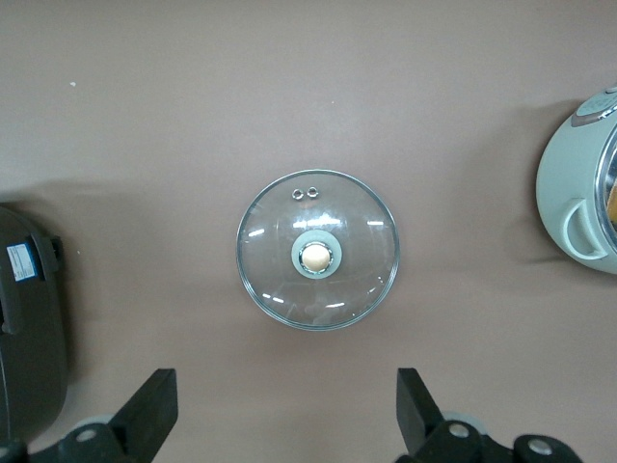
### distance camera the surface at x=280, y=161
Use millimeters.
Depth: 536 mm.

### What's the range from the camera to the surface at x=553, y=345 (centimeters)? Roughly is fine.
Around 56 cm.

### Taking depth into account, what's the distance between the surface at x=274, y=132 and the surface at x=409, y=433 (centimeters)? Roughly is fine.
46 cm

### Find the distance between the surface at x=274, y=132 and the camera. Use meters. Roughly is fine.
Looks like 0.53 m.

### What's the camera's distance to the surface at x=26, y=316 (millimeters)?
Around 475 mm.

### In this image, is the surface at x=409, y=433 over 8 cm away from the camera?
yes

